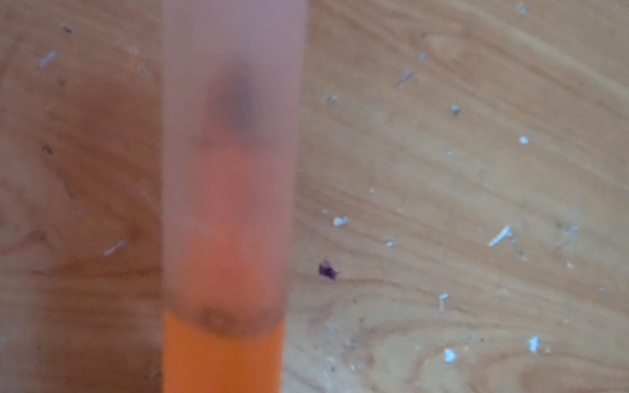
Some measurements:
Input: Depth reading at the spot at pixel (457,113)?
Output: 0.118 m.
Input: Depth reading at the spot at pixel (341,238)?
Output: 0.109 m.
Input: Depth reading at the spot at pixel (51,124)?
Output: 0.077 m.
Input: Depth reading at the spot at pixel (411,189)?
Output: 0.116 m.
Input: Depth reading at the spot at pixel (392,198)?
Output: 0.114 m.
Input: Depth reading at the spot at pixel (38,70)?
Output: 0.075 m.
